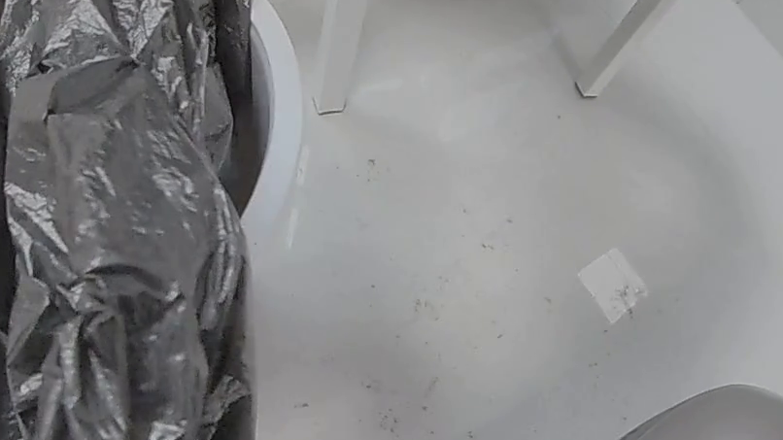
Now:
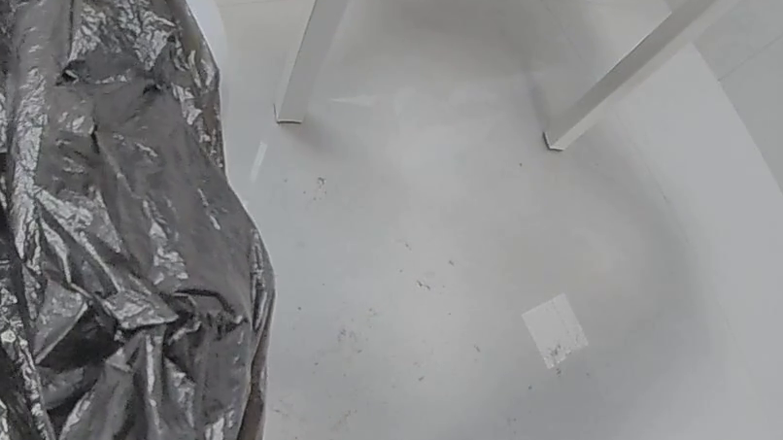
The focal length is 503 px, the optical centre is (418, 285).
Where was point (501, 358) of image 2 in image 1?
[573, 307]
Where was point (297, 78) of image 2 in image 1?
[333, 68]
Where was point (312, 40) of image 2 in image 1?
[342, 29]
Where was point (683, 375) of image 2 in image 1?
[752, 301]
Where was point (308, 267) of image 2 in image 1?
[374, 247]
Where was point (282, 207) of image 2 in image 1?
[339, 194]
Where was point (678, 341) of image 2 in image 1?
[742, 268]
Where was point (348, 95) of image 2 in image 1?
[381, 78]
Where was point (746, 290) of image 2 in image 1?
out of view
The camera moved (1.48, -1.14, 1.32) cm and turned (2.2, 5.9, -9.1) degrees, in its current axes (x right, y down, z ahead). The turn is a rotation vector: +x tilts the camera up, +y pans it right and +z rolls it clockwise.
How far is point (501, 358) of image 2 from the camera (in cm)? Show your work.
In image 1: (573, 307)
Lens distortion: small
Corrected for the turn = (573, 307) rotated by (-2.2, -5.9, 9.1) degrees = (512, 345)
Shift in y = 345 - 358 = -13 px
Pixels from centre = 345 - 285 = 60 px
Depth = (focal length × move down - pixels from centre × move ahead) / shift = (503 × (-1.14) - 60 × 1.32) / (-13) = (-573.42 - 79.2) / (-13) = -652.62 / (-13) = 50.2 cm
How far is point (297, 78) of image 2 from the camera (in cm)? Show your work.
In image 1: (333, 68)
Lens distortion: too large to triangulate
Depth by eye ≈ 41.1 cm
